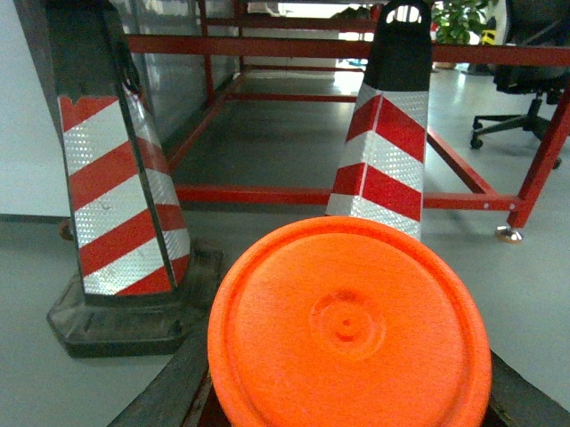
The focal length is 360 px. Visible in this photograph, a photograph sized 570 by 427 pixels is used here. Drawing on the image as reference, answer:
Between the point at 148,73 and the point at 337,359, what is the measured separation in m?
1.599

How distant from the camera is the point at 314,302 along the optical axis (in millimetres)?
64

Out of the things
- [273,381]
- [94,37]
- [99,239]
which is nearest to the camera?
[273,381]

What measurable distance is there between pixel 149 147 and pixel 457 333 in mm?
726

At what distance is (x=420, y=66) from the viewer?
2.112 ft

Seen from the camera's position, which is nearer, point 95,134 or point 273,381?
point 273,381

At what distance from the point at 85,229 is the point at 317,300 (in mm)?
744

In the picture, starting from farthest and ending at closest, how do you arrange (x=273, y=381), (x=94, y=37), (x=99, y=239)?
(x=99, y=239), (x=94, y=37), (x=273, y=381)

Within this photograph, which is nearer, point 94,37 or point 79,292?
point 94,37

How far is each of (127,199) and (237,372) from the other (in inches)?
27.14

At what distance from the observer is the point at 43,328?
81.7 cm

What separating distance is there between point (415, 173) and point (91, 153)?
0.614 m

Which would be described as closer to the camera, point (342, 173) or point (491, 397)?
point (491, 397)

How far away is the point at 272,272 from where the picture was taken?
0.217ft

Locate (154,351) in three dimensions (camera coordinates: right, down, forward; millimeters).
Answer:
(-287, 273, 750)

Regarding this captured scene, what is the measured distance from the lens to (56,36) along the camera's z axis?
56.2cm

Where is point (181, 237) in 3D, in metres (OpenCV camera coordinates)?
(-0.253, 0.036, 0.824)

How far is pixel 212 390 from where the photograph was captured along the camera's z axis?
0.065 m

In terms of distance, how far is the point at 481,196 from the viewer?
3.668 ft

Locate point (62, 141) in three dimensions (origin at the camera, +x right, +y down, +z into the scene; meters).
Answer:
(-0.401, -0.142, 0.627)

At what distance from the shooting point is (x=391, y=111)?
66.6 centimetres

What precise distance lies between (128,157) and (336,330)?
67.0 cm

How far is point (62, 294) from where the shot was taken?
2.707 feet
